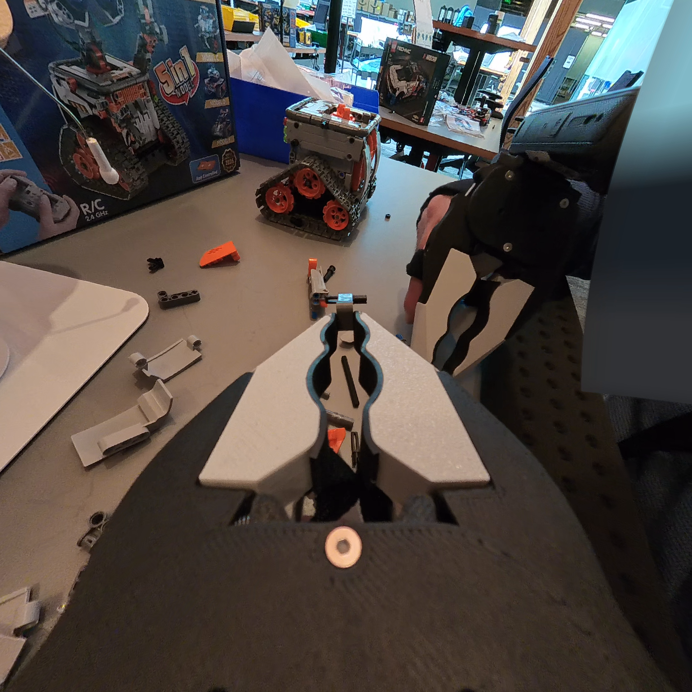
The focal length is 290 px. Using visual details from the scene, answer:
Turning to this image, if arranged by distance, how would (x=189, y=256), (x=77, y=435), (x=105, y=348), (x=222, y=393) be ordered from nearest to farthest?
(x=222, y=393), (x=77, y=435), (x=105, y=348), (x=189, y=256)

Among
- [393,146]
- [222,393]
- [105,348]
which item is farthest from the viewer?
[393,146]

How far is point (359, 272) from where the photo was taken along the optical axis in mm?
338

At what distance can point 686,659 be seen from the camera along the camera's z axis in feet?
0.475

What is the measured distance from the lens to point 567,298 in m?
0.339

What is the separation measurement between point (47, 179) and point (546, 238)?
41.4cm

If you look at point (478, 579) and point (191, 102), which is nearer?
point (478, 579)

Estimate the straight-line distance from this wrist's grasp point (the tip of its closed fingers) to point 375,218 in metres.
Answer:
0.341

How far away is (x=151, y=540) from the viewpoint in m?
0.054

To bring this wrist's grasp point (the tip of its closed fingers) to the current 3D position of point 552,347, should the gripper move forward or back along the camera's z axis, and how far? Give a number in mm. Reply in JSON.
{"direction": "forward", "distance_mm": 122}

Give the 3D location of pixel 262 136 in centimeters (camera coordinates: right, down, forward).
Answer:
(-14.0, -35.3, 48.9)

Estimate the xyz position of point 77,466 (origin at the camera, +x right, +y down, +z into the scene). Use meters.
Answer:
(-0.152, 0.068, 0.164)

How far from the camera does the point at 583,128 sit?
0.122m

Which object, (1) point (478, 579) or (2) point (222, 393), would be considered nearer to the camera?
(1) point (478, 579)

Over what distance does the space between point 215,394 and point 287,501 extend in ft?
0.522

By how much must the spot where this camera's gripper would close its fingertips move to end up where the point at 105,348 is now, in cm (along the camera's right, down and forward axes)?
(-17.8, 1.7, 6.2)

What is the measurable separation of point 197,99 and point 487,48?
2.642 metres

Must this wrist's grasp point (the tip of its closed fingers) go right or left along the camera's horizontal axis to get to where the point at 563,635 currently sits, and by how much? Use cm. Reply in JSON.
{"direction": "right", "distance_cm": 3.0}

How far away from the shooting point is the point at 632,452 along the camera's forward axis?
21.4 centimetres

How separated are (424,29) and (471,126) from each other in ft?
2.087

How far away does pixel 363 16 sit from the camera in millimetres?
4197

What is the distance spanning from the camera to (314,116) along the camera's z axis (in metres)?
0.313

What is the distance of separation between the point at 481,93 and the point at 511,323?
12.913 ft

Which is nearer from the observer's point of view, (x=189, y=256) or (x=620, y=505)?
(x=620, y=505)

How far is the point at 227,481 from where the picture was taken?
0.063 m

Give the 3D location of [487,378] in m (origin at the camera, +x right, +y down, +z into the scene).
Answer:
(0.121, 0.028, 0.248)

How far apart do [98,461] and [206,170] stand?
392 mm
